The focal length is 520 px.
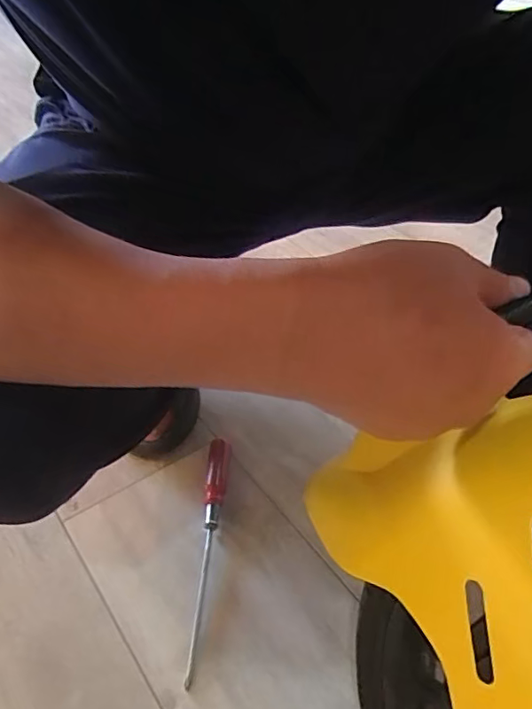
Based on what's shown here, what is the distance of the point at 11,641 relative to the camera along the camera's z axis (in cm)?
46.9

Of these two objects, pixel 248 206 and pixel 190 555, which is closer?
pixel 248 206

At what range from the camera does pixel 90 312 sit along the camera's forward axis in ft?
0.653

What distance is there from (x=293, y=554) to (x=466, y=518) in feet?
1.114

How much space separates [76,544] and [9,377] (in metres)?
0.372

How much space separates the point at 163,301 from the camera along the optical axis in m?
0.193

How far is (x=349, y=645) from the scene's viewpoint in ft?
1.582

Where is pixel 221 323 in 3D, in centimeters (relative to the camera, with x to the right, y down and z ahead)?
(-1.6, -1.1, 18.7)

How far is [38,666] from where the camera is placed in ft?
1.497

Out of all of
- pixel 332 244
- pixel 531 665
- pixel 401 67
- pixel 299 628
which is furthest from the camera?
pixel 332 244

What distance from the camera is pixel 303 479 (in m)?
0.620

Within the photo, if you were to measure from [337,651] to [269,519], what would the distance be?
14.6cm

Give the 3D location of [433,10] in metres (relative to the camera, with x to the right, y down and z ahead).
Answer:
(0.121, -0.248, 0.377)

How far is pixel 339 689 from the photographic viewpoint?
458mm

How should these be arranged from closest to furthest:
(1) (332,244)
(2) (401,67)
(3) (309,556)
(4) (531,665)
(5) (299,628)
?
1. (4) (531,665)
2. (2) (401,67)
3. (5) (299,628)
4. (3) (309,556)
5. (1) (332,244)

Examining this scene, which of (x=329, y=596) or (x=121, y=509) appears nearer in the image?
(x=329, y=596)

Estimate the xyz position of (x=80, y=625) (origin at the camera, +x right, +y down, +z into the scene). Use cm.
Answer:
(-17.2, 25.0, 48.3)

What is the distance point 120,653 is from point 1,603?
0.412 ft

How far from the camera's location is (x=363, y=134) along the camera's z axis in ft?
1.390

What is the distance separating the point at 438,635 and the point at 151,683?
30.9 centimetres

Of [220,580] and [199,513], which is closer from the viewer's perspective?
[220,580]

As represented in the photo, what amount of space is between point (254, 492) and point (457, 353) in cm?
44.5

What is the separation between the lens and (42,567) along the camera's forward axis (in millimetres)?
518
